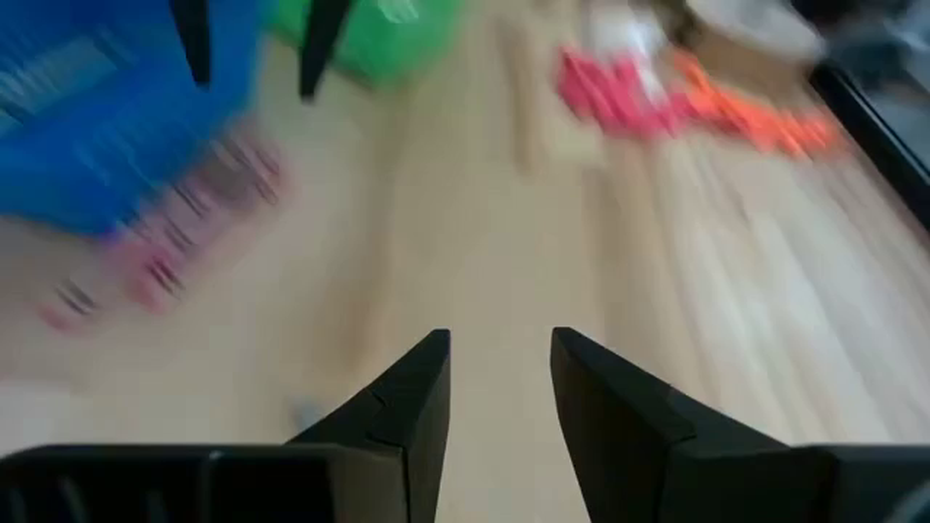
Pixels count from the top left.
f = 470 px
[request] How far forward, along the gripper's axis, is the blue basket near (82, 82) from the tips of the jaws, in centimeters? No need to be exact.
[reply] 17
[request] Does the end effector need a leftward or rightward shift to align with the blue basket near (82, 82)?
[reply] left
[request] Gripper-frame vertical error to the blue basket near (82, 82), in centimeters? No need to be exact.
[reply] up: 6
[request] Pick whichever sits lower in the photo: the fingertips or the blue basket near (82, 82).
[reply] the fingertips
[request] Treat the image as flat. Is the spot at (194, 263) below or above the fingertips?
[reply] above
